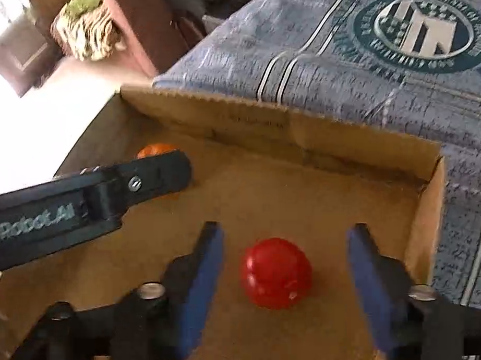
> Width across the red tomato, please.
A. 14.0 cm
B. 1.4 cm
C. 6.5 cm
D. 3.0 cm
D.
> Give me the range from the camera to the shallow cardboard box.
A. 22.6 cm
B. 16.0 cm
B.
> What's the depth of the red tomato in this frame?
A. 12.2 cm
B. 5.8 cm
A.
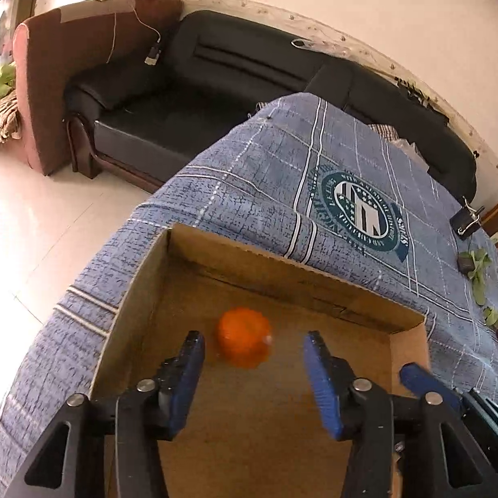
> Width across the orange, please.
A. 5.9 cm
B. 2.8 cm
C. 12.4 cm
B.
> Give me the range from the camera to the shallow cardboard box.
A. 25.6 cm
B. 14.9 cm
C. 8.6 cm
B.
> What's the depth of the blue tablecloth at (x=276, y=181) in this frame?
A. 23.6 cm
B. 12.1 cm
A.
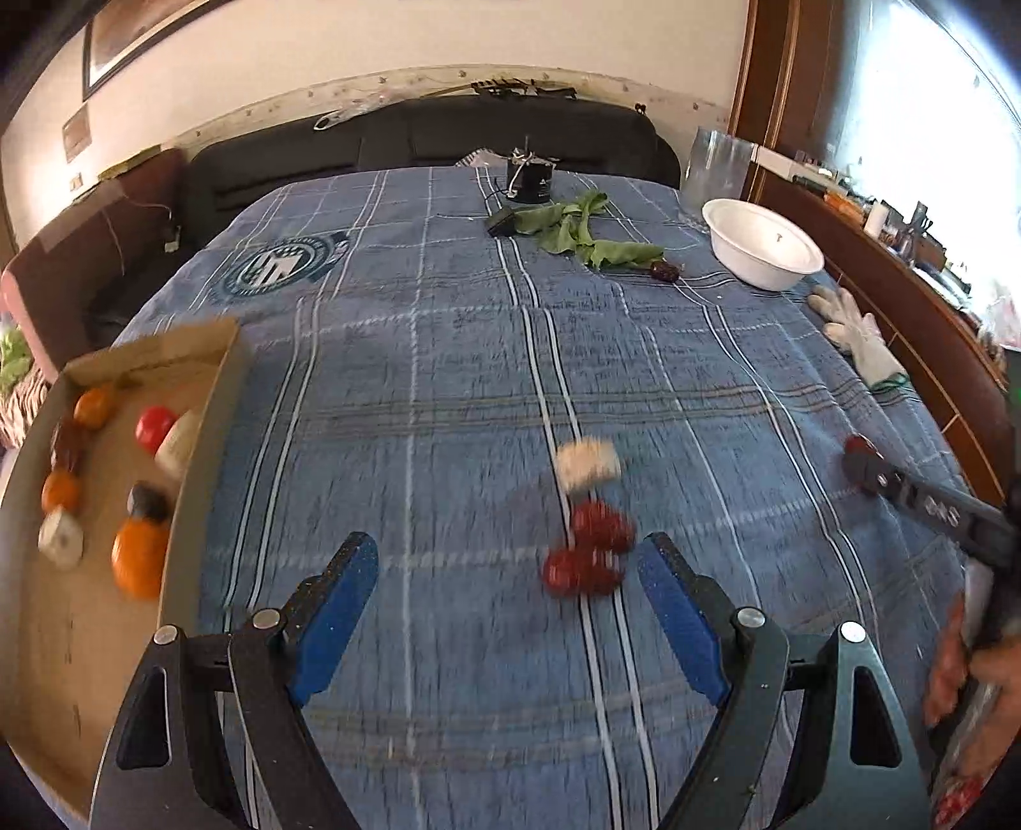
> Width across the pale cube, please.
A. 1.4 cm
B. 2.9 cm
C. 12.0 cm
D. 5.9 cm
B.
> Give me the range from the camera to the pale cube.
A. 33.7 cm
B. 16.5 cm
B.
